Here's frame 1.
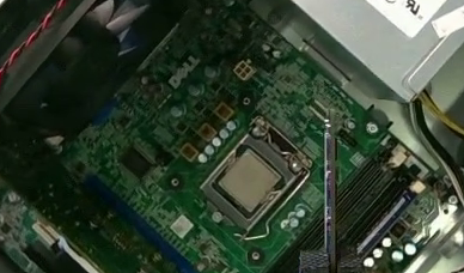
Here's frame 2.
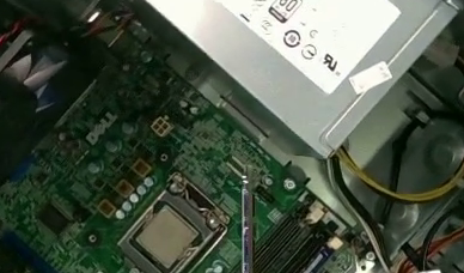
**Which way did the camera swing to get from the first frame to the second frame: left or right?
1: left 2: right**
2: right

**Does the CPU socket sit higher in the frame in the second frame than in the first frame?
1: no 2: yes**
1: no

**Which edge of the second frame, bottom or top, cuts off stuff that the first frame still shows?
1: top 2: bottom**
2: bottom

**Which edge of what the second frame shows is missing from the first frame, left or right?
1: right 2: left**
1: right

